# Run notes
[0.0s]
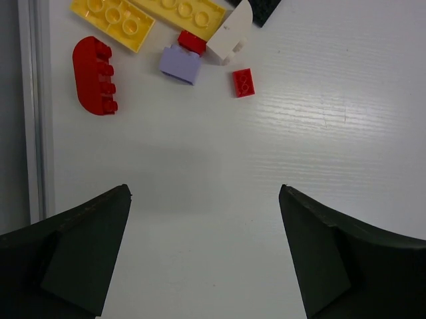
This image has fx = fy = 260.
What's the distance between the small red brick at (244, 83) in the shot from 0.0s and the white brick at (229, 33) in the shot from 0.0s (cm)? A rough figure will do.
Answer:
approximately 5 centimeters
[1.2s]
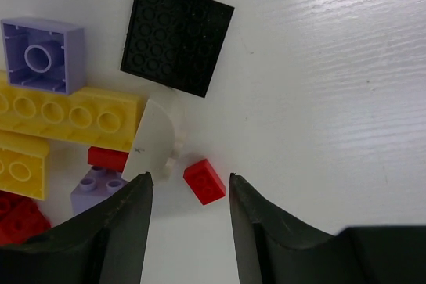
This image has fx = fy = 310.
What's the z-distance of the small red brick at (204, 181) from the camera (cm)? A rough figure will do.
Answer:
approximately 18 centimeters
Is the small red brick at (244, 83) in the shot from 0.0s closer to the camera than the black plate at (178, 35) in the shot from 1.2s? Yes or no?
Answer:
no
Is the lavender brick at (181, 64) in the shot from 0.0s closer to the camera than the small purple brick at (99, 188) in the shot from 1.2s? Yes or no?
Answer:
no
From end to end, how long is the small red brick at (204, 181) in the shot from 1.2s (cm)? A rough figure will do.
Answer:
approximately 3 centimeters
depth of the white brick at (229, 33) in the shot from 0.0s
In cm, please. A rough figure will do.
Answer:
approximately 21 centimeters
